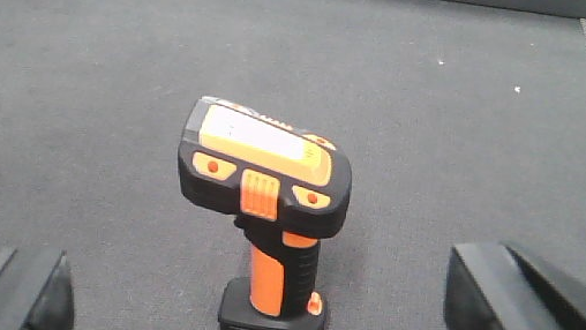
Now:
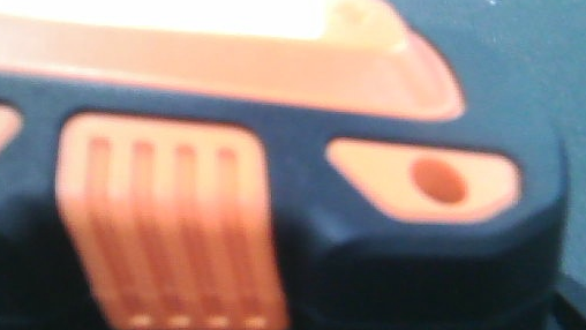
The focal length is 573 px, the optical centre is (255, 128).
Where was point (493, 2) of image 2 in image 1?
[440, 63]
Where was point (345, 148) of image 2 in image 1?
[296, 187]
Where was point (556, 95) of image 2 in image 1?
[448, 140]
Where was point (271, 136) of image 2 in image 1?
[282, 181]
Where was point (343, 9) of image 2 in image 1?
[309, 153]
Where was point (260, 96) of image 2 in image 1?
[287, 174]
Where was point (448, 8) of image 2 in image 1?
[411, 60]
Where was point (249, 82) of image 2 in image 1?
[285, 170]
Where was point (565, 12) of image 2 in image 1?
[481, 82]
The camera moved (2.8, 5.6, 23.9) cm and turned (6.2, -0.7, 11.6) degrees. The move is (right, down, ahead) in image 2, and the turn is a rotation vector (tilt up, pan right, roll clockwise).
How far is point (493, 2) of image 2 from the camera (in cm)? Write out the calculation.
Same point in image 1: (440, 63)
Lens distortion: small
Without the rotation = (440, 63) rotated by (-6.2, 0.7, -11.6) degrees = (435, 88)
Shift in y = 88 - 2 = 86 px
Pixels from centre = 88 - 128 = -40 px
Depth = (focal length * move down - pixels from centre * move ahead) / shift = (573 * 5.6 - (-40) * 23.9) / 86 = (3208.8 - (-956)) / 86 = 4164.8 / 86 = 48.4 cm
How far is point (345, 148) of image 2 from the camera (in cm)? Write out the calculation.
Same point in image 1: (296, 187)
Lens distortion: small
Without the rotation = (296, 187) rotated by (-6.2, 0.7, -11.6) degrees = (321, 240)
Shift in y = 240 - 148 = 92 px
Pixels from centre = 240 - 128 = 112 px
Depth = (focal length * move down - pixels from centre * move ahead) / shift = (573 * 5.6 - 112 * 23.9) / 92 = (3208.8 - 2676.8) / 92 = 532 / 92 = 5.8 cm
